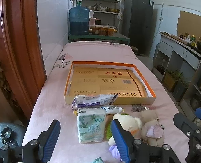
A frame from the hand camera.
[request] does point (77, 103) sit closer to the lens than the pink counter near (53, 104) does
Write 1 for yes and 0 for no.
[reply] 1
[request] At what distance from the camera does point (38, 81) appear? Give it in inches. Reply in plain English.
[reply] In this image, the depth of point (38, 81) is roughly 13.3 in.
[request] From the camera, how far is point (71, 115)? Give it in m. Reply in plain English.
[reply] The distance between the lens and point (71, 115) is 0.263 m.
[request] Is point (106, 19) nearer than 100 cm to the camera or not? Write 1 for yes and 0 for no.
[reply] 0
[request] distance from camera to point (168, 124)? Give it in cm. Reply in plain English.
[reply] Point (168, 124) is at a depth of 26.7 cm.
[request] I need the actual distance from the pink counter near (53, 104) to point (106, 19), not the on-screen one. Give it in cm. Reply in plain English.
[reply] A straight line from the pink counter near (53, 104) to point (106, 19) would be 255.2 cm long.
